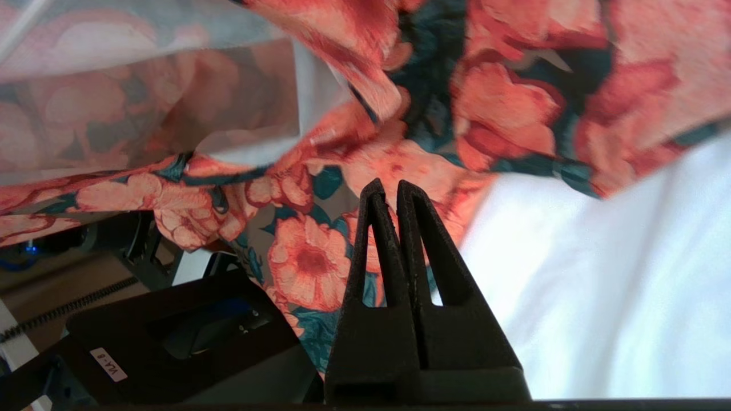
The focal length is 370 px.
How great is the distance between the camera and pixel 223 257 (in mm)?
558

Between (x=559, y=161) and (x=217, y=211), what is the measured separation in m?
0.35

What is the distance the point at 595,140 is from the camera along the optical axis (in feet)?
0.62

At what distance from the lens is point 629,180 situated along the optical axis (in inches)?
7.28

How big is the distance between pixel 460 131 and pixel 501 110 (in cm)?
2.6

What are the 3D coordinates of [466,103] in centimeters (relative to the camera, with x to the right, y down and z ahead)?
(6.0, -6.3, 21.8)

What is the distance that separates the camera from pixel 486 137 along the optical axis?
21.4 centimetres

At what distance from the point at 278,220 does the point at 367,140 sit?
0.479ft

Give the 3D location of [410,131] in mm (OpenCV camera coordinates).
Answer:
(30, -52, 250)

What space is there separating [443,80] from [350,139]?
8.6 centimetres

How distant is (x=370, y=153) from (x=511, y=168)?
0.351 feet

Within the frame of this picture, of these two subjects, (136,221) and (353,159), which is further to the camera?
(136,221)

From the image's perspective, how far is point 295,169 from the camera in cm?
34.7

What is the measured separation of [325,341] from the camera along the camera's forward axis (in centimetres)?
37.2

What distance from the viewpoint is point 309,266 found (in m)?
0.37

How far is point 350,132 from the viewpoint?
27.8cm

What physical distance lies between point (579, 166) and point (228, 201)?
33.6 cm

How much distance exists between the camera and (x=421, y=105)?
0.781 feet

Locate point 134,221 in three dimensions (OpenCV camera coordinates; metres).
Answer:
(-0.395, 0.023, 0.623)
